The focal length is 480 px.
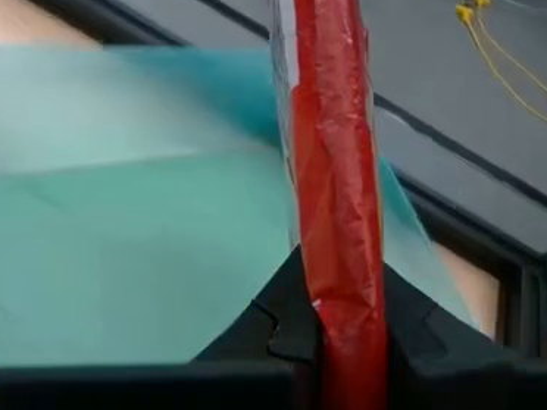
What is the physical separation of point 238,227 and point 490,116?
207.9 centimetres

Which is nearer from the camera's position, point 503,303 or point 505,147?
point 503,303

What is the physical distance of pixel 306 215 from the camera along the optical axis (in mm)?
75

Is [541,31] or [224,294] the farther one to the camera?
[541,31]

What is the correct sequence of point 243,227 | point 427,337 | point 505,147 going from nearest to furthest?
point 427,337, point 243,227, point 505,147

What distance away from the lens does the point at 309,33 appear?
0.08m

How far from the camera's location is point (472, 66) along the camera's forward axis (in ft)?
7.20

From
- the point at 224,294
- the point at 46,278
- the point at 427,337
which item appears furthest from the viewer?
the point at 224,294

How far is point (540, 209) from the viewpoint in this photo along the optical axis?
1.83 m

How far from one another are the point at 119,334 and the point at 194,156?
0.327 ft

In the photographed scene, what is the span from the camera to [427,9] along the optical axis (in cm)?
231.8

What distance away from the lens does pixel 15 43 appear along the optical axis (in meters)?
0.25

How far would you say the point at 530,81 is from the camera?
2340 mm

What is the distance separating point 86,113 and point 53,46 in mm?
48

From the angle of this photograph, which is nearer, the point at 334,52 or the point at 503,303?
the point at 334,52

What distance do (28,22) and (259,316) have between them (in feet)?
0.85

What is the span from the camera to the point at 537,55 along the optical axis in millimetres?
2529

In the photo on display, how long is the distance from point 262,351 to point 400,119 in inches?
71.98

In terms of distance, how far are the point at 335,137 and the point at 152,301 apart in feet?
0.50

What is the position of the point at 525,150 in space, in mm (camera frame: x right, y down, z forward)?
(1087, -235, 2000)

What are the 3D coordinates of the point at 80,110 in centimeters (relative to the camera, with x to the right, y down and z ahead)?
(-9.8, -4.8, 24.4)

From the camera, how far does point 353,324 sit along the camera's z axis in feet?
0.23

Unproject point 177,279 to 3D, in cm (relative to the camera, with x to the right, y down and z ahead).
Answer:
(-4.2, 3.3, 21.1)
